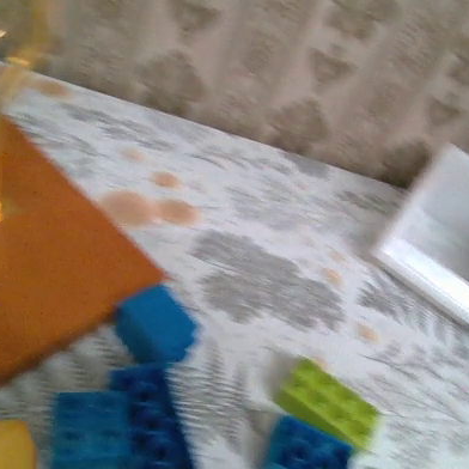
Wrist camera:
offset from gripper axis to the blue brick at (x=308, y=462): 1 in to the right, 5 in down
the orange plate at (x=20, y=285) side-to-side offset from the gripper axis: 5 in to the left
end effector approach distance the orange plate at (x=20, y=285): 7 in
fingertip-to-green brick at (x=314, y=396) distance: 8 in
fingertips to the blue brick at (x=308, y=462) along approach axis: 5 in
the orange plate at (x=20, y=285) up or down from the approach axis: down
